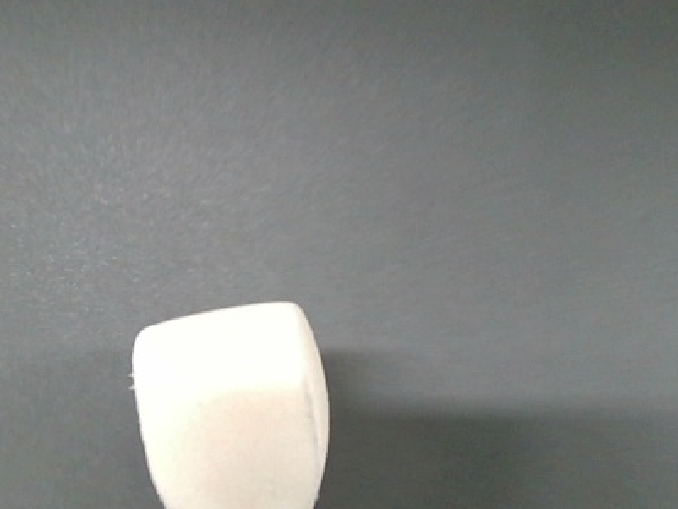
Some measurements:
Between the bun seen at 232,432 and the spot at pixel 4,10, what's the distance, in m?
Just about 0.168 m.
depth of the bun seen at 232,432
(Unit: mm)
About 119 mm from the camera.
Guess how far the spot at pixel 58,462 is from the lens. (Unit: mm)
The camera is 194 mm from the spot at pixel 58,462.
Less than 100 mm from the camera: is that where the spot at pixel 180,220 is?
No
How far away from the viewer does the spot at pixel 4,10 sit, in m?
The spot at pixel 4,10 sits about 0.208 m away.
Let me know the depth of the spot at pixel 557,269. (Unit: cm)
Roughly 21.0 cm.
